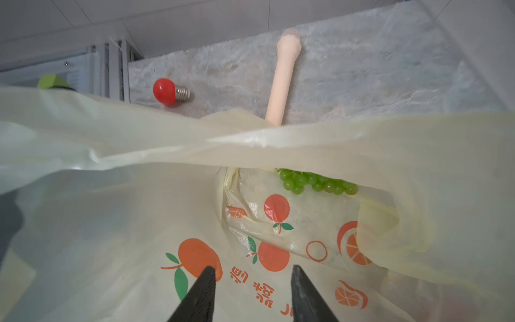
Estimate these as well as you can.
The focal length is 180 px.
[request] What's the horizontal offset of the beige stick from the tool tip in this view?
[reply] 0.071 m right
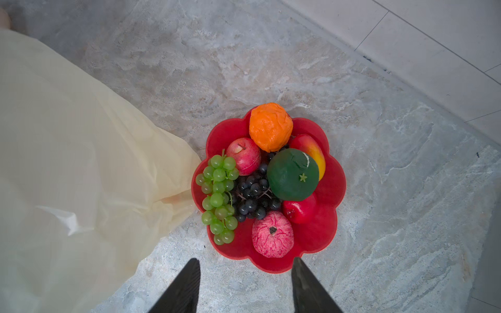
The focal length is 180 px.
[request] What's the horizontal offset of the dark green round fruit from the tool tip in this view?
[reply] 0.065 m right
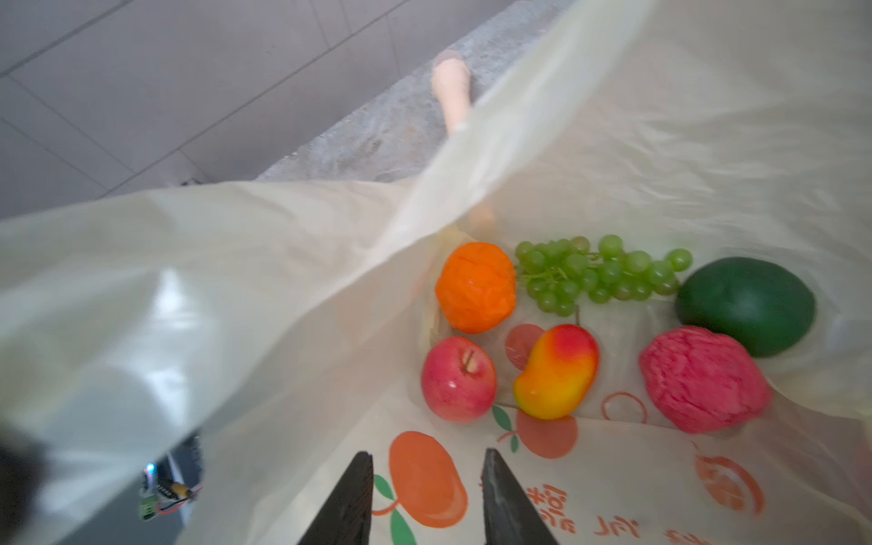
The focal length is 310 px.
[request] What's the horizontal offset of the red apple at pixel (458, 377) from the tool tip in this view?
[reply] 0.023 m right
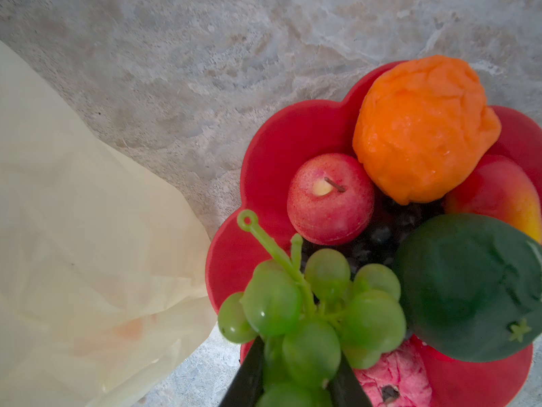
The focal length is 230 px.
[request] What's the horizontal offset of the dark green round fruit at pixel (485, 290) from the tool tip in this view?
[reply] 0.084 m right
